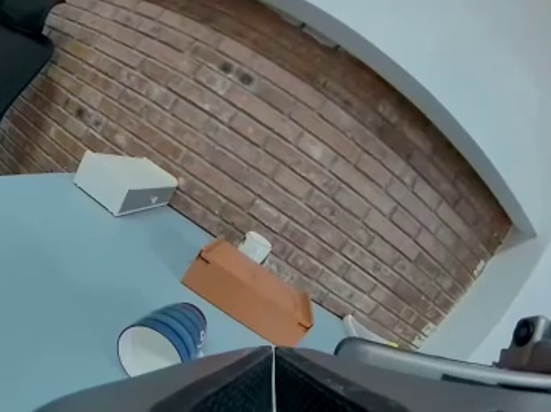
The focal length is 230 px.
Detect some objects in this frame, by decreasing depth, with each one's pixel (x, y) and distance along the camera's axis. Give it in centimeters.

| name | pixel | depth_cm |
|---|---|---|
| small white object | [253, 246] | 56.8 |
| white box | [122, 185] | 41.6 |
| brown cardboard box | [221, 273] | 38.6 |
| blue striped paper cup | [173, 334] | 19.8 |

